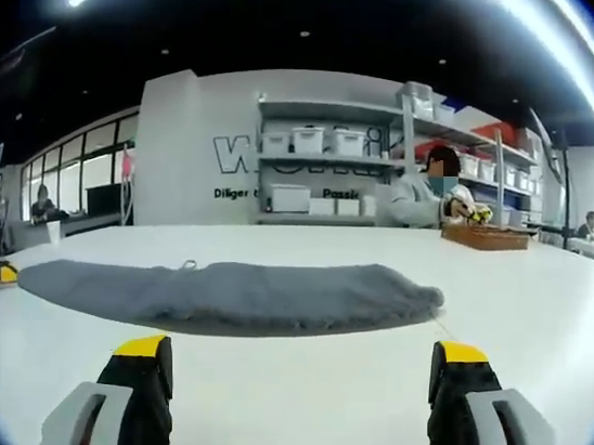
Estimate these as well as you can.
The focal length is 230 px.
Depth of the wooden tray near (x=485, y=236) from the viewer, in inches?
21.3
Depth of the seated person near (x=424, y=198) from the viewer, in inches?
45.9
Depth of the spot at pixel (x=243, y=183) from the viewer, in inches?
103.6
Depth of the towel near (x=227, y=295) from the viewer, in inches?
9.5
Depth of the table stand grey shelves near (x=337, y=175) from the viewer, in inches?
104.2
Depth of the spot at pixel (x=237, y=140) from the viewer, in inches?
101.0
